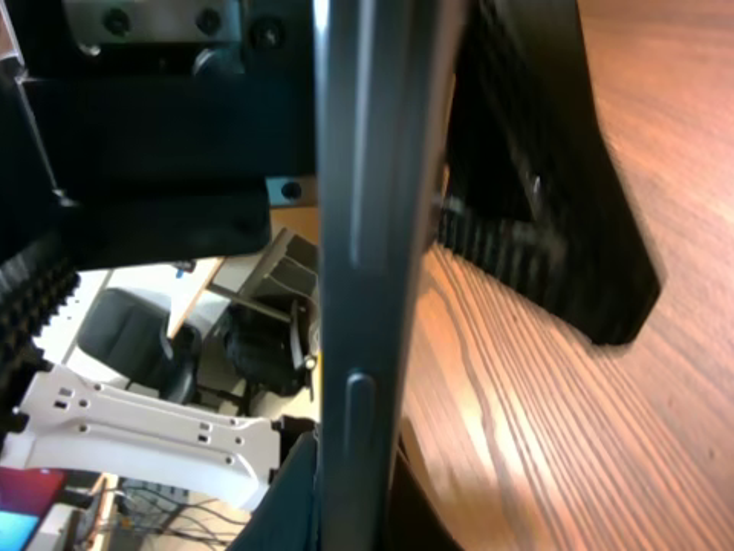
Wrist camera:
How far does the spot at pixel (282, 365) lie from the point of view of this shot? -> ~2465 mm.
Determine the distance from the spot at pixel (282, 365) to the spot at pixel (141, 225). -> ~2414 mm.
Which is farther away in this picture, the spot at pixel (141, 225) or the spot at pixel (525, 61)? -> The spot at pixel (141, 225).
